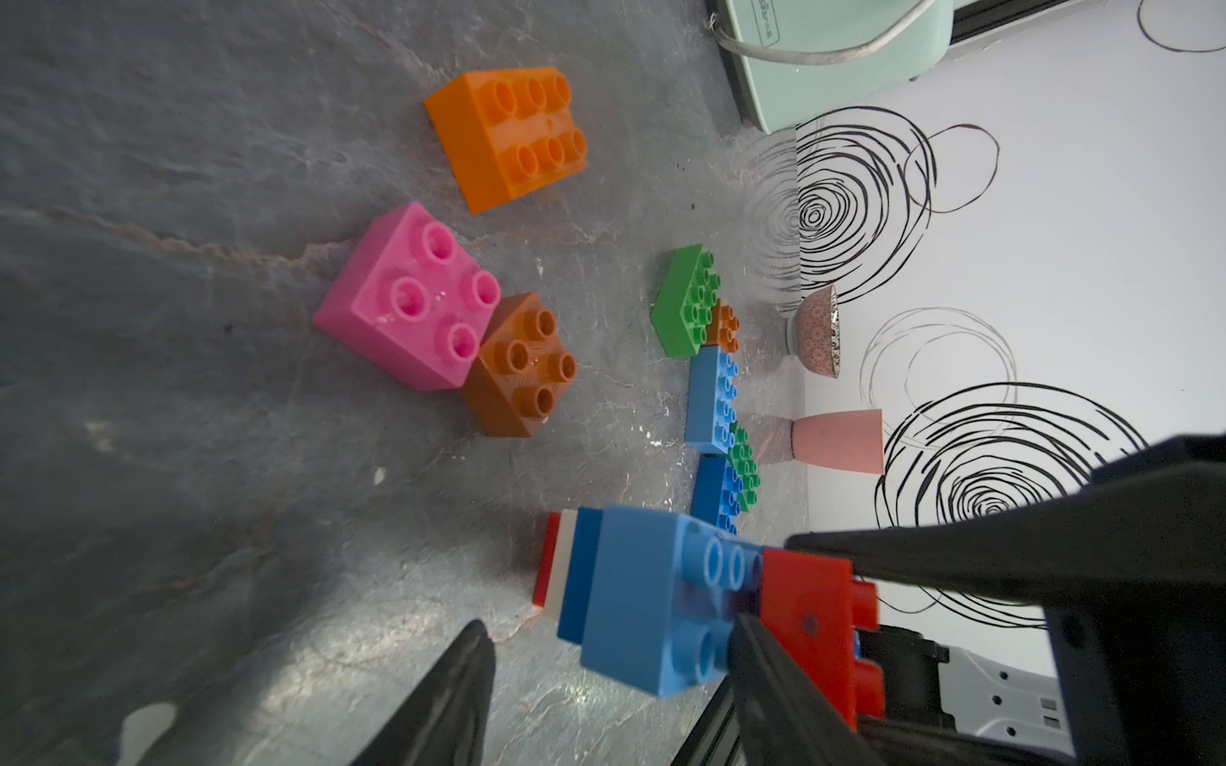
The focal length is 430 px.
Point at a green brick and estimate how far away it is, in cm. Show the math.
Position in the image: (691, 283)
Edges: (670, 357), (701, 244)
Span in the image = sqrt((701 - 670)**2 + (357 - 244)**2) = 117 px
True span ~ 6.9 cm
Depth = focal length * true span / span in the image = 430 * 6.9 / 117 = 25.4 cm
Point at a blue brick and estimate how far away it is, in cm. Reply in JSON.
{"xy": [679, 576], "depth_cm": 9.2}
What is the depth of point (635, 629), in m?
0.092
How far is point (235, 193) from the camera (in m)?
0.089
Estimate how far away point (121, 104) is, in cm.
7.6
